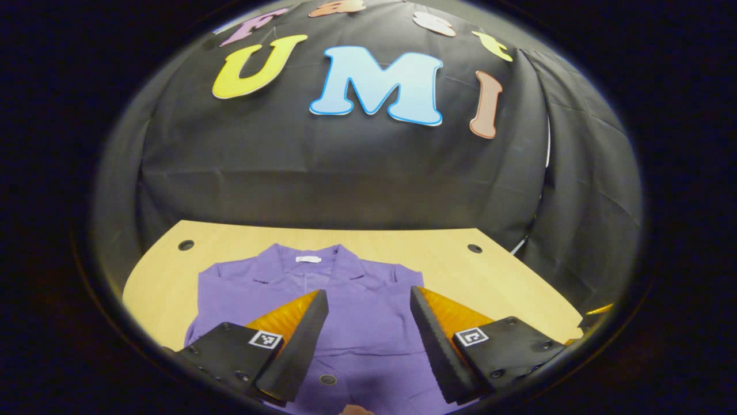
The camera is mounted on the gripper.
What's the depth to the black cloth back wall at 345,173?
Depth: 0.509 m.
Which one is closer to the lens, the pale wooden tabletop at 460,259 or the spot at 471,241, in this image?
It's the pale wooden tabletop at 460,259.
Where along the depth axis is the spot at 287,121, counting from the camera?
It's about 0.440 m away.
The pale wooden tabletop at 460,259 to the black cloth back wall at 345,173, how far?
Estimated: 0.441 m.
